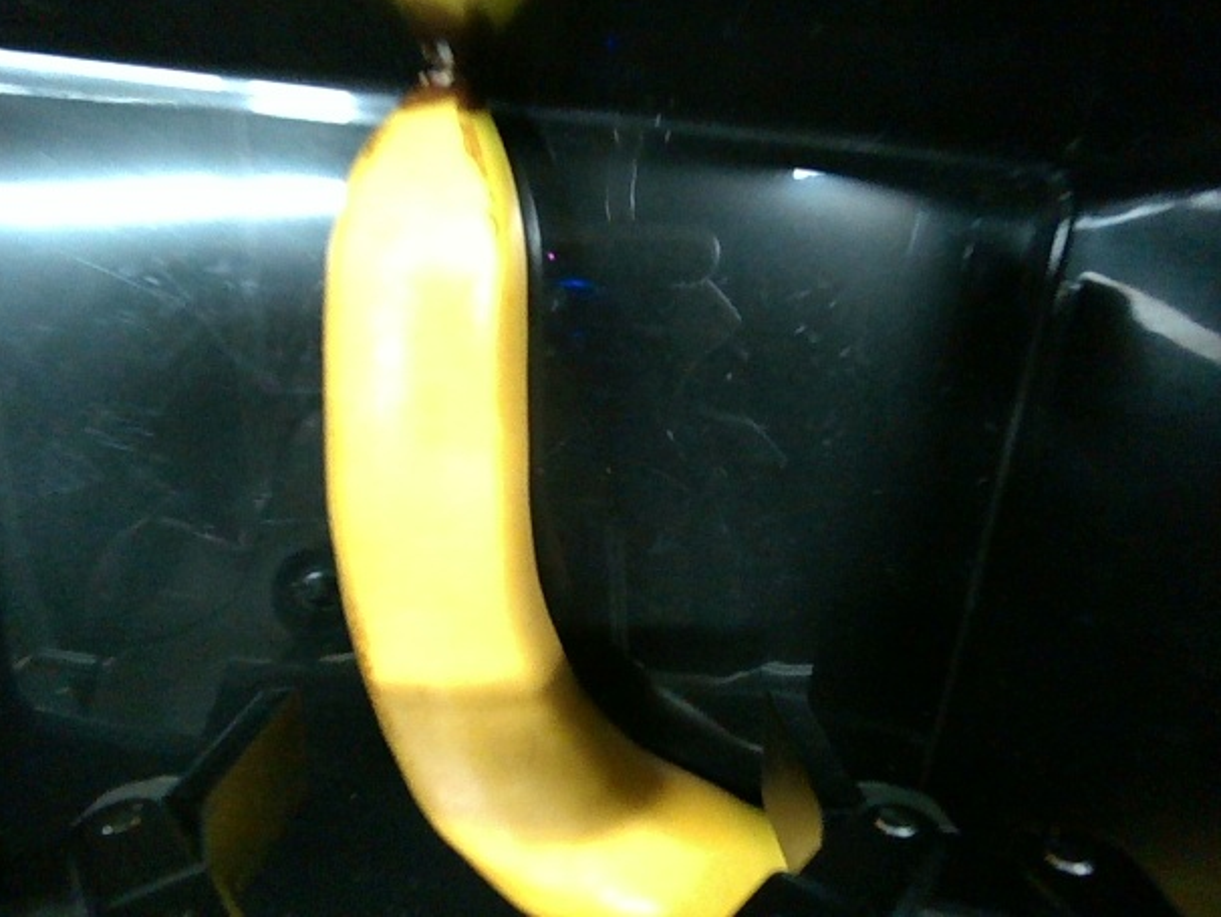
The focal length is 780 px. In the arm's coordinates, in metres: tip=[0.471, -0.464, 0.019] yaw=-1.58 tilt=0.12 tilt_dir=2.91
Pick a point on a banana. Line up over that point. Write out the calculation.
Banana: pixel (565, 815)
Spot straight below the gripper: (533, 737)
Offset right in the picture ~ 0.007 m
Offset up in the picture ~ -0.007 m
Picture right, in the arm's axes = (cos(yaw), sin(yaw)) = (cos(-1.58), sin(-1.58)) = (-0.009, -1.000)
Picture up, in the arm's axes = (-sin(yaw), cos(yaw)) = (1.000, -0.009)
Move = offset right * picture right + offset up * picture up = 0.007 * (-0.009, -1.000) + (-0.007) * (1.000, -0.009) = (-0.007, -0.007) m
New position = tip + move = (0.471, -0.464) + (-0.007, -0.007) = (0.464, -0.471) m
Distance to move = sqrt((-0.007)**2 + (-0.007)**2) = 0.010 m
Lined up to begin with (within 0.02 m)? 0.010 < 0.02, so yes
